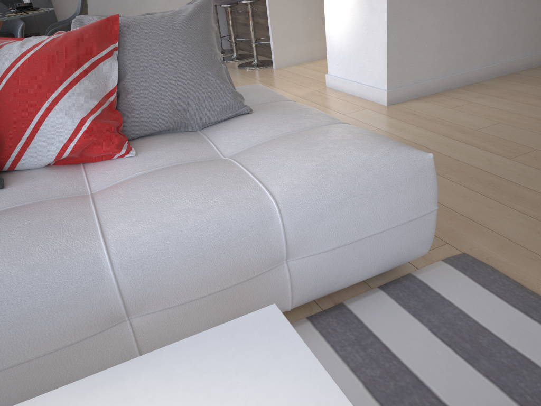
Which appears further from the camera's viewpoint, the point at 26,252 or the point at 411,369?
the point at 411,369

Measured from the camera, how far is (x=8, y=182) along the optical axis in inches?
54.8

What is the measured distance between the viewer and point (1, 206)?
1281 mm

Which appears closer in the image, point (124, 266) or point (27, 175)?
point (124, 266)

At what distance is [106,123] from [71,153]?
139 millimetres

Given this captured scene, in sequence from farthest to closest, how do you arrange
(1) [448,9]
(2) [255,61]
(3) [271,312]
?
(2) [255,61]
(1) [448,9]
(3) [271,312]

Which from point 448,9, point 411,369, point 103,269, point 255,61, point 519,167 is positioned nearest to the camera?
point 103,269

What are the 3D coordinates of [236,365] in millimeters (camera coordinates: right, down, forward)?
(-46, 223, 645)

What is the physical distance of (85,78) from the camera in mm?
1463

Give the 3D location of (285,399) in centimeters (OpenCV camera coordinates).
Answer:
(2, 25, 58)

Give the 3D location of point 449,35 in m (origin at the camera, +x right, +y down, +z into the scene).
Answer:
(1.19, -1.12, 3.12)

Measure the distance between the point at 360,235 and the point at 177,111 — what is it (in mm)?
784

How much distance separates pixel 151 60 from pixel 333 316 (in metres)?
1.02

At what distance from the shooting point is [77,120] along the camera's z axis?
1425mm

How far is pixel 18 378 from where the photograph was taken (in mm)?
1013

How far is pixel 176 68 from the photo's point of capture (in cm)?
159

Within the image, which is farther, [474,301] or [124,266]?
[474,301]

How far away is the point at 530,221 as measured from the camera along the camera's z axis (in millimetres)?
1686

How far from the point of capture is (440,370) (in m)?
1.13

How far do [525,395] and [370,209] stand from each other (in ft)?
1.81

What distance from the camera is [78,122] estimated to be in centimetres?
143

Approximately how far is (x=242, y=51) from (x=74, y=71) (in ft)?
14.9

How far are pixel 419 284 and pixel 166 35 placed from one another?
45.9 inches
